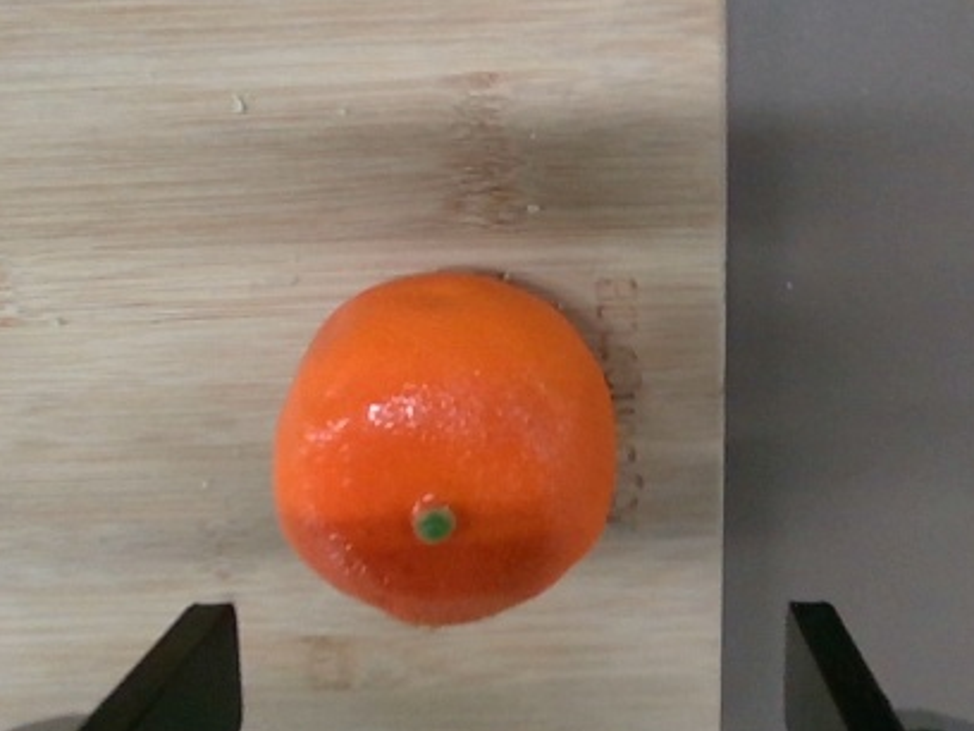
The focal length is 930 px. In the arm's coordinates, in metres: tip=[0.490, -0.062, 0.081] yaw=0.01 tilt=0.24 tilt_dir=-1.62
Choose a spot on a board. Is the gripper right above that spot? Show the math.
Board: pixel (161, 166)
Where the gripper would land: (522, 553)
Gap right in the image ≈ -0.084 m
Gap up in the image ≈ 0.069 m
Image right, in the arm's axes = (cos(yaw), sin(yaw)) = (cos(0.01), sin(0.01)) = (1.000, 0.010)
Image up, in the arm's axes = (-sin(yaw), cos(yaw)) = (-0.010, 1.000)
Move = gap right × image right + gap up × image up = -0.084 × (1.000, 0.010) + 0.069 × (-0.010, 1.000) = (-0.085, 0.068) m
New position = tip + move = (0.490, -0.062) + (-0.085, 0.068) = (0.405, 0.006) m
Distance to move = √((-0.085)² + 0.068²) = 0.109 m
Lined up (within 0.02 m)? 0.109 ≥ 0.02, so no
